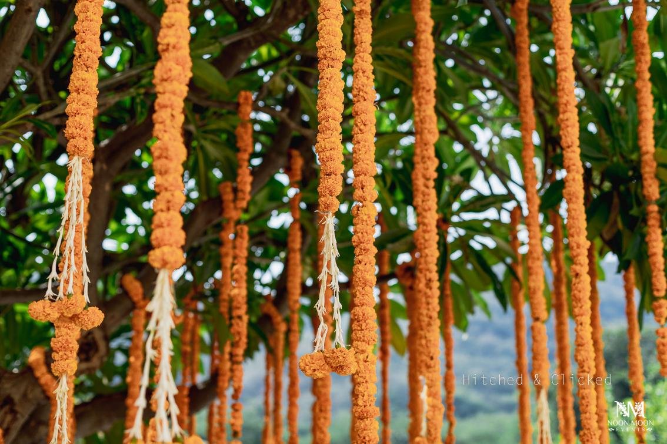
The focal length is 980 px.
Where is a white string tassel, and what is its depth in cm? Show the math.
Location: (69, 249)
Edges: (61, 298), (77, 155)
Apparent size = √((77 - 61)² + (298 - 155)²) = 144 px
Physical size ≈ 27.0 cm
Distance = focal length · physical size / apparent size = 980 · 27.0 / 144 = 183.8 cm
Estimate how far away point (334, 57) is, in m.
1.907
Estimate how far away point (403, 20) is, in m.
2.646
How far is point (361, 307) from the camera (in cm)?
188.4
